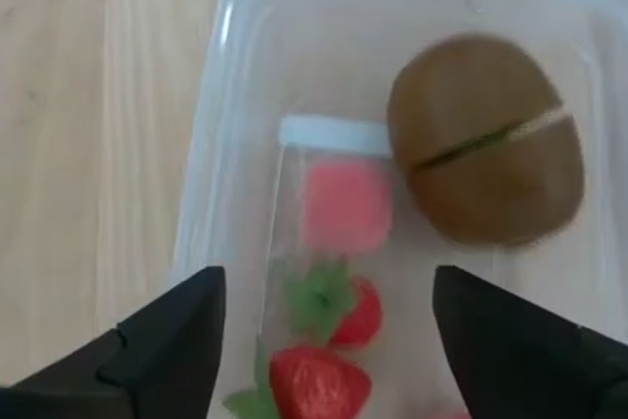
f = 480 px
Query: If a level laser beam moves downward across the image from its top, which of the red strawberry at (321, 387) or the green spiky plant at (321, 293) does it cross first? Answer in JSON.
Result: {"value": "the green spiky plant"}
Query: If a horizontal line swept up the image from its bottom edge, which would it touch first, the green spiky plant or the red strawberry at (321, 387)? Answer in JSON.
Result: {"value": "the red strawberry"}
